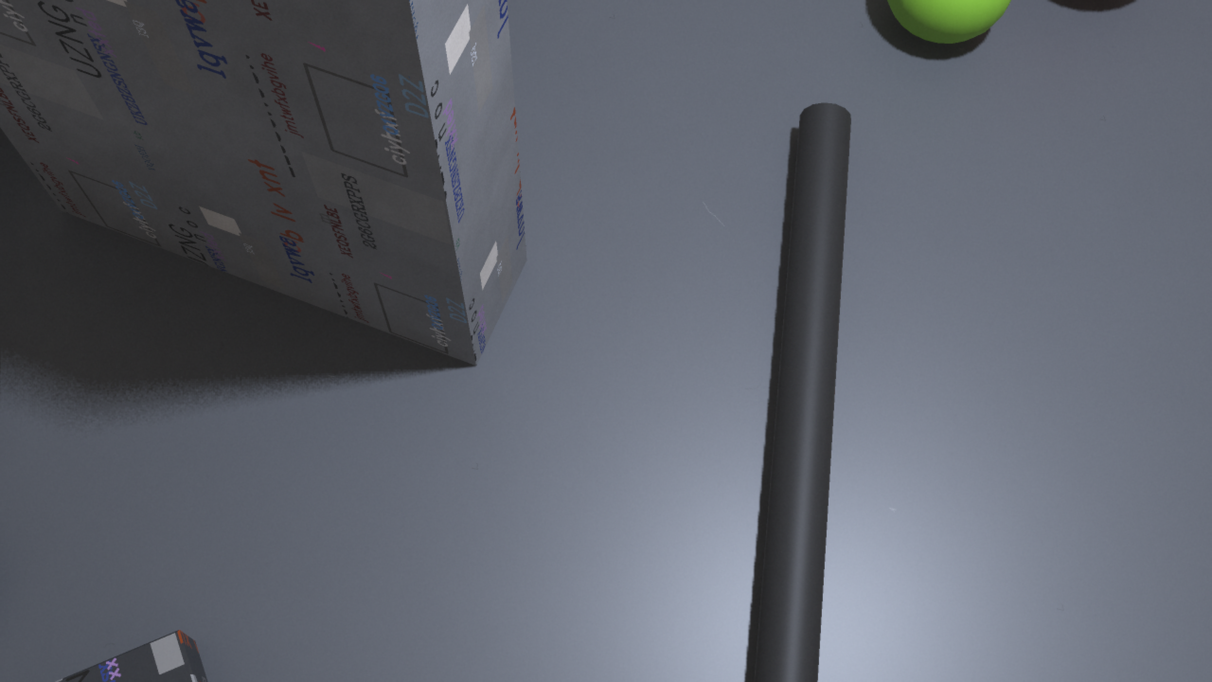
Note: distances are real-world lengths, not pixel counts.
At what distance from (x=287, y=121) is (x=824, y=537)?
265 millimetres

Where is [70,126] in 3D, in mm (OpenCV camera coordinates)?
(-214, -86, 493)

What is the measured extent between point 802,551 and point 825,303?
114 mm

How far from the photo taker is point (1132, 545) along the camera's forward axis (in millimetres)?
527

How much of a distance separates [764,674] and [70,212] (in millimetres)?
381

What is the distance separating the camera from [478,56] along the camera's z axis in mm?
406

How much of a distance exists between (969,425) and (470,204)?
9.73 inches

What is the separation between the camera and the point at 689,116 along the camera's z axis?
2.019 feet

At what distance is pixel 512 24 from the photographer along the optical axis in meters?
0.64

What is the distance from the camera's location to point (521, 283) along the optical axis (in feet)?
1.88

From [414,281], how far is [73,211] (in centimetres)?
19.3

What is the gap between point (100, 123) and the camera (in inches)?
18.89

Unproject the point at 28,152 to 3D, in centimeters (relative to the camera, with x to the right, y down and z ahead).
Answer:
(-25.0, -8.2, 53.4)

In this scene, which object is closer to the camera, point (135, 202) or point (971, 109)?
point (135, 202)

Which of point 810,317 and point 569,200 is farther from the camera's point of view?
point 569,200

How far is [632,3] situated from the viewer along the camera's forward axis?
2.115ft

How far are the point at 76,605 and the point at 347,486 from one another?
11.9 centimetres

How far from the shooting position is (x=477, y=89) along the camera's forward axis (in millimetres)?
417

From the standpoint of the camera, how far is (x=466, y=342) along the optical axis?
535mm

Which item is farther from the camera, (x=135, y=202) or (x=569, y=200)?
(x=569, y=200)

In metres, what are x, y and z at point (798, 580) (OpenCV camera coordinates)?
(0.077, 0.095, 0.492)
